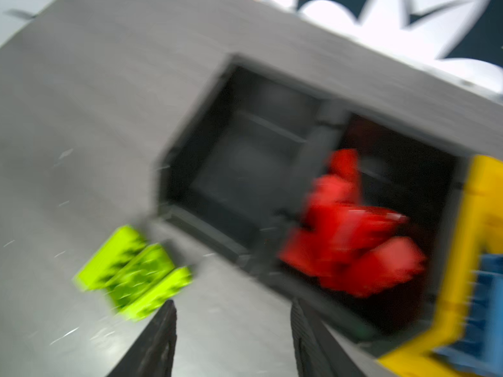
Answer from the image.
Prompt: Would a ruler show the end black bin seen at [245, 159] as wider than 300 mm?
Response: No.

